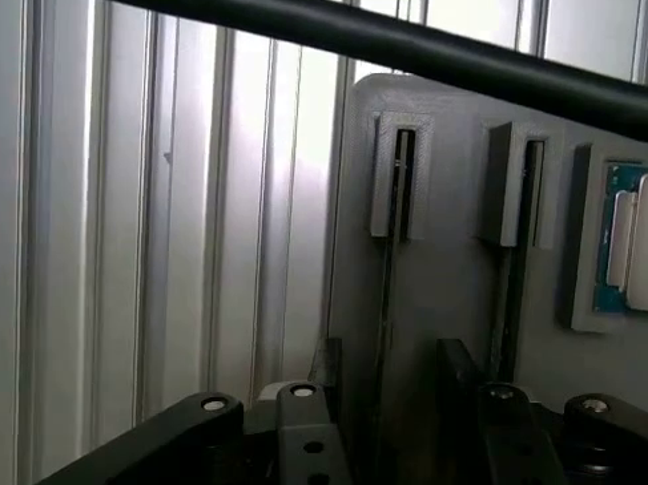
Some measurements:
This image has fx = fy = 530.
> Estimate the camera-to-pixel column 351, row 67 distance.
6.7 in or so.
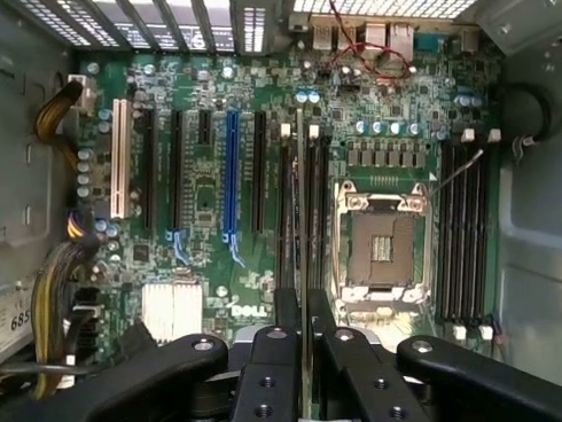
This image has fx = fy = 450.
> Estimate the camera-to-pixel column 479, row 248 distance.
13.9 in or so.
